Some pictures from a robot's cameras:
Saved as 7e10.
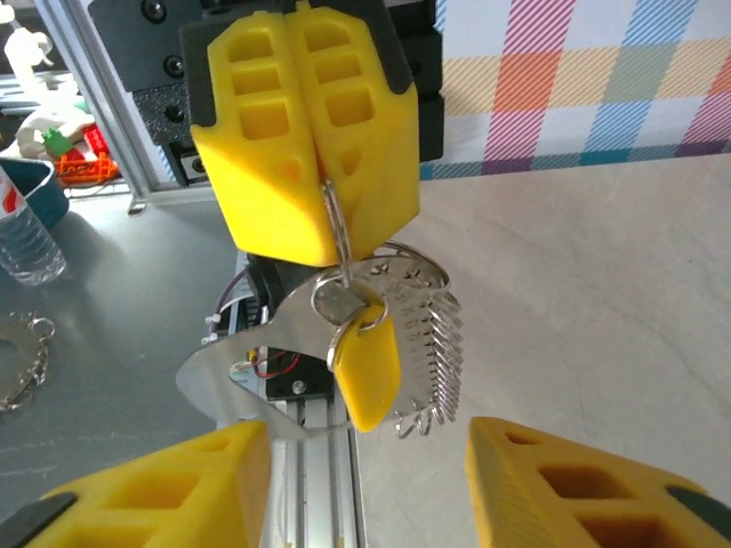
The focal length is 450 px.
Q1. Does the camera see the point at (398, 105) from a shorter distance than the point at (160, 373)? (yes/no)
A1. Yes

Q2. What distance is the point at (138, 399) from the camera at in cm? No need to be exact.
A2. Around 47 cm

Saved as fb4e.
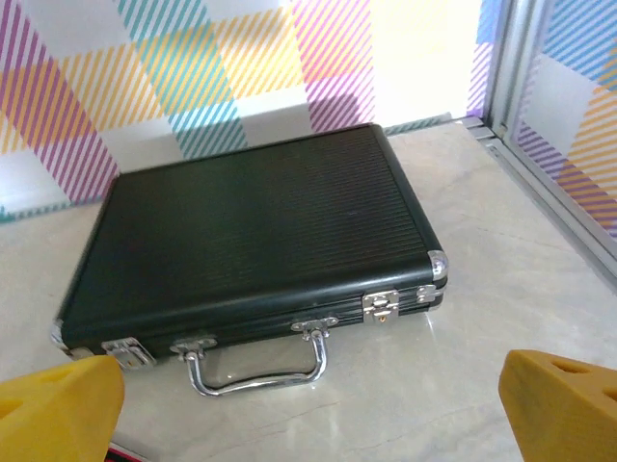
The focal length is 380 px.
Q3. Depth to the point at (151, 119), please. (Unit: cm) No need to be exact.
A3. Around 47 cm

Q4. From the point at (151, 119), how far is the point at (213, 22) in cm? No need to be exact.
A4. Around 14 cm

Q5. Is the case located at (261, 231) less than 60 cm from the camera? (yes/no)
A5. Yes

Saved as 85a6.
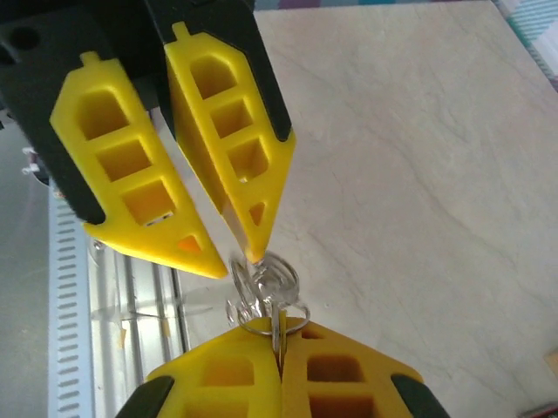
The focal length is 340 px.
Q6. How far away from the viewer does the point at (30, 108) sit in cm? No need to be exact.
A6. Around 8 cm

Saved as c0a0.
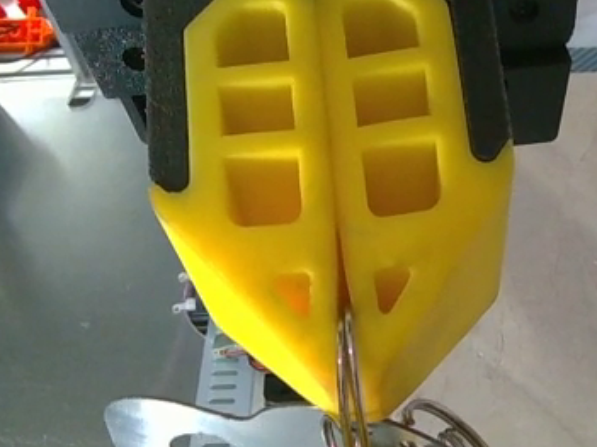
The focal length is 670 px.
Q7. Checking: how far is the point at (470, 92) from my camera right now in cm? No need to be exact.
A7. Around 9 cm

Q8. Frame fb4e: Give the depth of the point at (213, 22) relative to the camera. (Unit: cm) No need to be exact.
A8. Around 41 cm

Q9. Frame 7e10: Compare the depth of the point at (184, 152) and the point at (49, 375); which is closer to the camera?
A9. The point at (184, 152)

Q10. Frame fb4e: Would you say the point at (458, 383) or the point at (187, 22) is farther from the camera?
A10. The point at (187, 22)

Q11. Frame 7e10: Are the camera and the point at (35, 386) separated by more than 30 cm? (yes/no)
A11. Yes

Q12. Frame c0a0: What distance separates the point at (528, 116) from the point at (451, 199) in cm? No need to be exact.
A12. Around 7 cm

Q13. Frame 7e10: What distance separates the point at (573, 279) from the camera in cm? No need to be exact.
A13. Around 55 cm

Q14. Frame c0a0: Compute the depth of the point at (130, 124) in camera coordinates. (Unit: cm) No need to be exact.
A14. Around 68 cm

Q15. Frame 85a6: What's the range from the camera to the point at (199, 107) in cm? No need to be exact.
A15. Around 9 cm

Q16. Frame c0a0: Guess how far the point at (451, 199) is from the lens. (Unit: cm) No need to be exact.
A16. Around 9 cm

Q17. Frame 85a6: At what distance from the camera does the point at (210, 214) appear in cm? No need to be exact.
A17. Around 43 cm

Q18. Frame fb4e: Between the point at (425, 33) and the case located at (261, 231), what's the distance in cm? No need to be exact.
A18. Around 33 cm

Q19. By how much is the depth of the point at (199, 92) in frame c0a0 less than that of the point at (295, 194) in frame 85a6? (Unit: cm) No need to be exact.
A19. 37 cm

